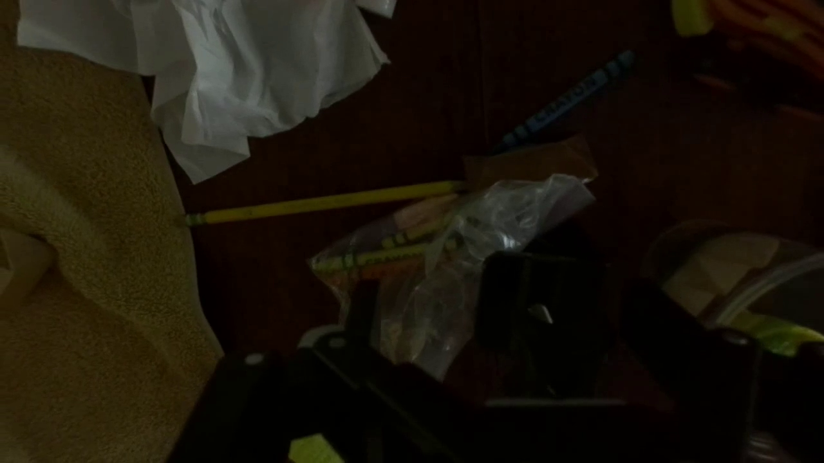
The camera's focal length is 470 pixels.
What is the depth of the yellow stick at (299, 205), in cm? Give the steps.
Actual span: about 16.3 cm
Edge pixels: (186, 220), (464, 185)
Span in pixels = sqrt((464 - 186)^2 + (220 - 185)^2) = 280 px
Depth = focal length * actual span / span in pixels = 470 * 16.3 / 280 = 27.4 cm
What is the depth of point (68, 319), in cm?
30.1
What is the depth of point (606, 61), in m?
0.234
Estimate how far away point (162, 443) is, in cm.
32.9
